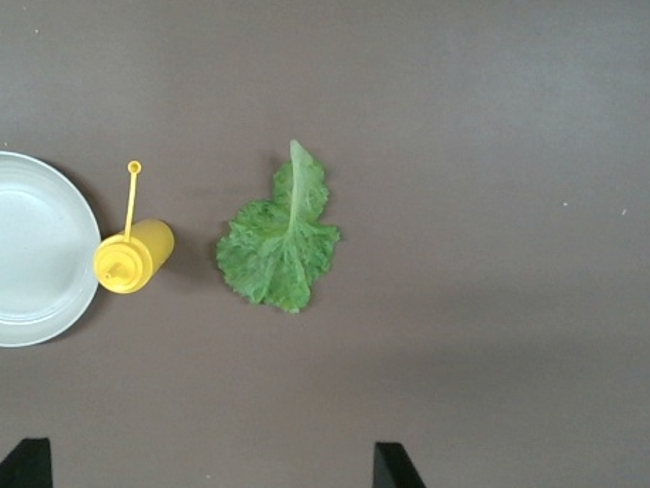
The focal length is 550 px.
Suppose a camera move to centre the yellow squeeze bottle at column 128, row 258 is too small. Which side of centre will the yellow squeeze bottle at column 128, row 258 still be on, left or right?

left

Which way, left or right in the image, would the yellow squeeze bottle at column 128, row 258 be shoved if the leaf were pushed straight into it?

left

